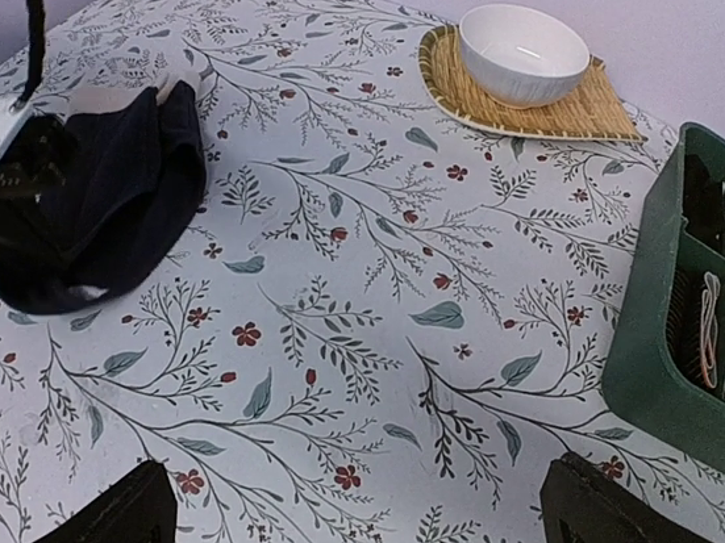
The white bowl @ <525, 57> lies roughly 15.9 inches from the fingertips.
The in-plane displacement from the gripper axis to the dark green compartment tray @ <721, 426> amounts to 7.7 inches right and 2.7 inches down.
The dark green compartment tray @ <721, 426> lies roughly 8.4 inches from the fingertips.
